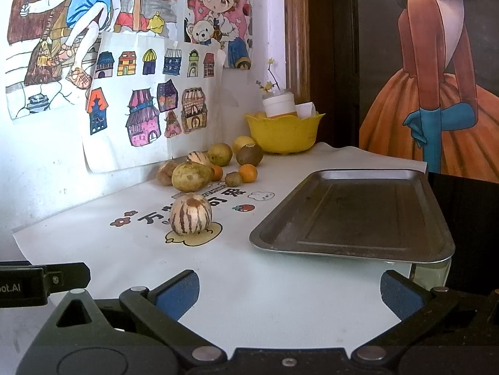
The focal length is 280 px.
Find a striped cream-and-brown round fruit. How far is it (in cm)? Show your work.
Location: (191, 209)
Opposite edges: (186, 193), (194, 233)
Size in pixels = √((194 − 186)² + (233 − 193)²) = 41 px
Real size ≈ 4.6 cm
Distance = focal length × real size / size in pixels = 280 × 4.6 / 41 = 31.4 cm
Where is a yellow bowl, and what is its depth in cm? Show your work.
Location: (285, 135)
Opposite edges: (251, 134), (317, 133)
Size in pixels = √((317 − 251)² + (134 − 133)²) = 66 px
Real size ≈ 16.7 cm
Distance = focal length × real size / size in pixels = 280 × 16.7 / 66 = 70.8 cm
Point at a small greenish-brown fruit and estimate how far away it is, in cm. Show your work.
Location: (252, 153)
Opposite edges: (237, 154), (263, 155)
Size in pixels = √((263 − 237)² + (155 − 154)²) = 26 px
Real size ≈ 5.7 cm
Distance = focal length × real size / size in pixels = 280 × 5.7 / 26 = 61.4 cm
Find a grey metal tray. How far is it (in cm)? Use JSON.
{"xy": [381, 214], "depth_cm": 34.8}
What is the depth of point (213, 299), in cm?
21.2
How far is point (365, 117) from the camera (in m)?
0.933
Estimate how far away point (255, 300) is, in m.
0.213
